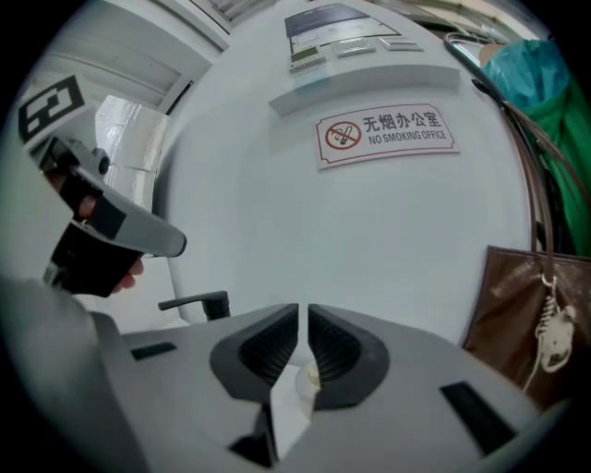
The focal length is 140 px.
Query: What's the depth of pixel <376, 143> in this frame? Give it in cm. No need to be exact. Just the number.
Result: 19
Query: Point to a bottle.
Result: Not in this picture
Query: Camera-to-pixel <418, 243> range? Give it in cm. No need to be exact. Just the number.
Result: 16
Query: How far is the no-smoking sign near <387, 134> from where the picture was taken? Give it in cm. No need to be exact. Just the number.
Result: 18
